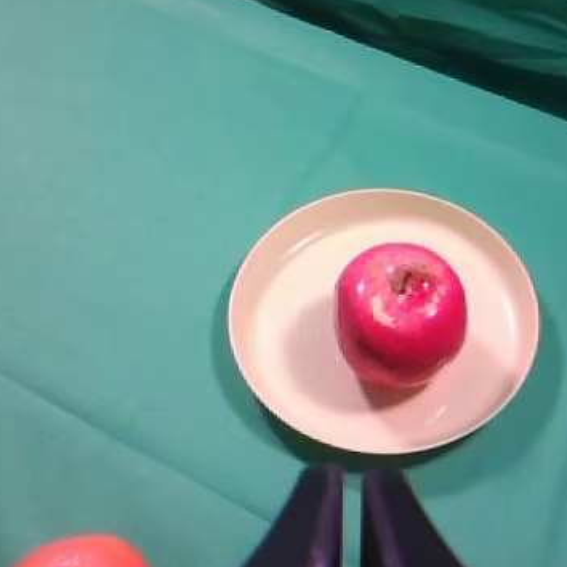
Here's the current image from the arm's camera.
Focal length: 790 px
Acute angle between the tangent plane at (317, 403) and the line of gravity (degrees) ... 82 deg
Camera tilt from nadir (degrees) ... 34 deg
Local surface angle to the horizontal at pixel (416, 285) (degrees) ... 5 deg
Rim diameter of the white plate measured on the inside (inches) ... 6.9 in
